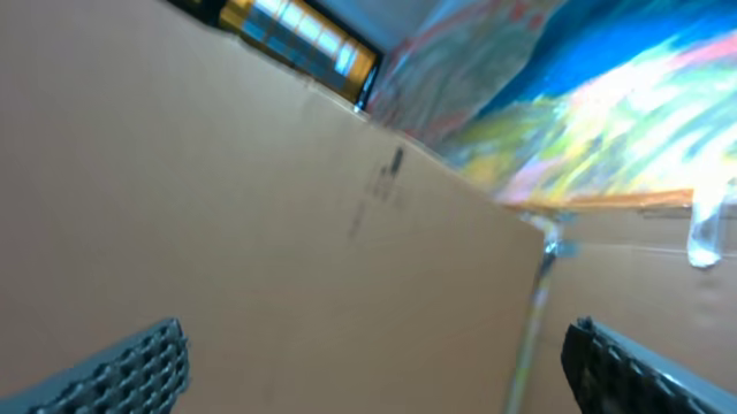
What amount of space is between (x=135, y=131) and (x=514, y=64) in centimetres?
163.9

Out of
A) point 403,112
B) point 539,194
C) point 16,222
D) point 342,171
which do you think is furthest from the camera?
point 403,112

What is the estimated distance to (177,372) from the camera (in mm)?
93

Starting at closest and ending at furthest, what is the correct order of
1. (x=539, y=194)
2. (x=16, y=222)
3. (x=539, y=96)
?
(x=16, y=222)
(x=539, y=194)
(x=539, y=96)

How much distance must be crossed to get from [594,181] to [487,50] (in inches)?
43.16

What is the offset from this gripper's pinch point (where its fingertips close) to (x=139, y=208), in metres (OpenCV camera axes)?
(-0.352, -0.032, 0.477)

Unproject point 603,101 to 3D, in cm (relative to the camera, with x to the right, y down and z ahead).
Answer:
(78.3, -35.4, 124.0)

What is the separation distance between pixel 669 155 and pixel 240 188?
1103mm

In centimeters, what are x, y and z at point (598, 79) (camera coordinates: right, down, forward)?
(79.4, -44.4, 128.9)

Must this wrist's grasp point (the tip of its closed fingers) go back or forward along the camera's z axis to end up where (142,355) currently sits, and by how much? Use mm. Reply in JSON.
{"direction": "back", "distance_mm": 17}

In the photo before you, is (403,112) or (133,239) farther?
(403,112)

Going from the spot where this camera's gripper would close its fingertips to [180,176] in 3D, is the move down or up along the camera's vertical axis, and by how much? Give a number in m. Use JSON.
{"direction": "up", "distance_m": 0.084}

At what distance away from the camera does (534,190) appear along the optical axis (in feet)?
4.38

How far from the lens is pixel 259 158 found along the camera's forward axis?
67.2 centimetres

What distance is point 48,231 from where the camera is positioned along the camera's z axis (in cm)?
51.4

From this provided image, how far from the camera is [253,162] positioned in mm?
667

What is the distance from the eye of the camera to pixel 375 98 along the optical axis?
2964 mm

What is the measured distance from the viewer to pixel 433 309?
2.921ft

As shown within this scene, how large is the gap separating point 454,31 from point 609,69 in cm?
126.3

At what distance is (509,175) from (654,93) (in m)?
0.52

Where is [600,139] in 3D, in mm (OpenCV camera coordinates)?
(739, -218, 1190)

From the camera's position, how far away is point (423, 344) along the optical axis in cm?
87.5

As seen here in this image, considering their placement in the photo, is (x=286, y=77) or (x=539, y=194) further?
(x=539, y=194)

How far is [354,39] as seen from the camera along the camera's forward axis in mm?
2982

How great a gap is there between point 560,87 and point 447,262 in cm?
95.2

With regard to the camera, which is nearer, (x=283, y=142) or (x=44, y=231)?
(x=44, y=231)

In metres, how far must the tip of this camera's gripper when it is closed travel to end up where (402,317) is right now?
0.78
